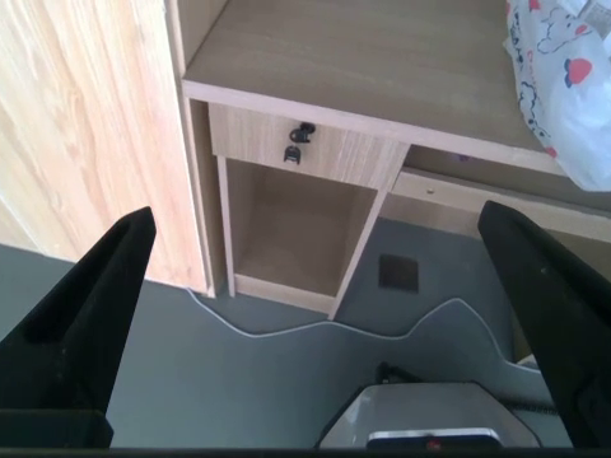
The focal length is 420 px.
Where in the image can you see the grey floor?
[22, 293]

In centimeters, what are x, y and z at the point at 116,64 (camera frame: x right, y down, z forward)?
(-25.3, -22.0, 54.0)

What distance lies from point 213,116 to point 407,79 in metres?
0.286

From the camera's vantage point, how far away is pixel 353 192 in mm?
1233

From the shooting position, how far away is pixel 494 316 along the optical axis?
1198 mm

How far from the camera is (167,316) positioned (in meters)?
1.076

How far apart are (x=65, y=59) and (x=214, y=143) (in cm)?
23.1

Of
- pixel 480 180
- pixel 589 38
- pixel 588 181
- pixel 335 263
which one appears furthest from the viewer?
pixel 335 263

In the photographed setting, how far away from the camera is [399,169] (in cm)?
63.5

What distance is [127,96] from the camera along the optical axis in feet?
1.898

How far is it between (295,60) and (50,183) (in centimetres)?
53.3

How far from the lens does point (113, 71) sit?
1.809ft

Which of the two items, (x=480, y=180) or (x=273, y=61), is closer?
(x=273, y=61)

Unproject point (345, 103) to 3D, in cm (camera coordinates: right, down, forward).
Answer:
(5.2, -16.6, 56.0)

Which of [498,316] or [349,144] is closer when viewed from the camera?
[349,144]

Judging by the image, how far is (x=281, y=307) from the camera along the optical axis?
1.132m

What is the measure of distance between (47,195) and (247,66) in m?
0.520

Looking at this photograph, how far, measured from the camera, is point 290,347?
107.3 centimetres
